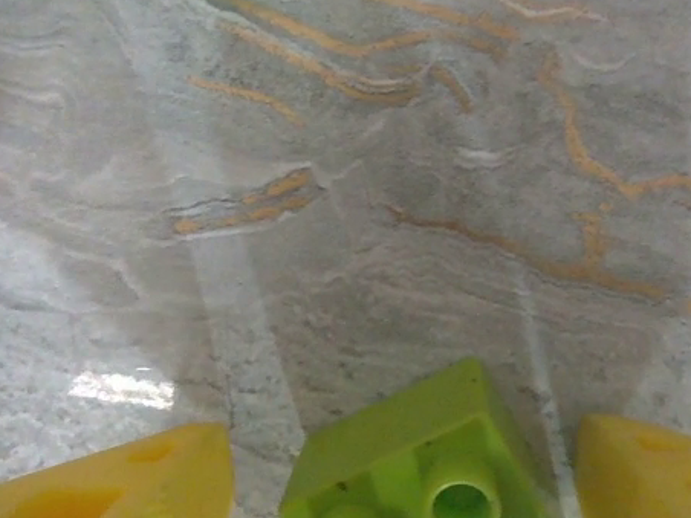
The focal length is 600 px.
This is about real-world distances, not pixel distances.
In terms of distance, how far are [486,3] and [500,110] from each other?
1.5 centimetres

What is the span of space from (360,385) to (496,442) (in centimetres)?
2.8

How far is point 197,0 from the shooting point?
8.7cm

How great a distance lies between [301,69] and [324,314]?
37 millimetres

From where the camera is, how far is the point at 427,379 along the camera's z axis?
94 mm

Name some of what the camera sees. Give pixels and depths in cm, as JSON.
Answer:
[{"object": "lime green lego", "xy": [425, 489], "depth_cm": 7.5}, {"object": "marbled counter", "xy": [517, 161], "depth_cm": 8.5}]

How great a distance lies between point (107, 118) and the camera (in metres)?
0.092

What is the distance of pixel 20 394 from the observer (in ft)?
0.346

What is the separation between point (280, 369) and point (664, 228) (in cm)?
6.3

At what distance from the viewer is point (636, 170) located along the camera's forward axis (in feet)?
0.272

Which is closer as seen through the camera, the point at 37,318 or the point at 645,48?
the point at 645,48

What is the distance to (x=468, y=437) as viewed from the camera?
7.5 centimetres

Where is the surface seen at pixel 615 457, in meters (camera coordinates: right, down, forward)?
(0.035, 0.026, 0.077)

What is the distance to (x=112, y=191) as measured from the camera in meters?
0.095

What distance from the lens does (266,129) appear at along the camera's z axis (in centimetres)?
8.9

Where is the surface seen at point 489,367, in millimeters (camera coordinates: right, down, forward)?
(23, 17, 93)
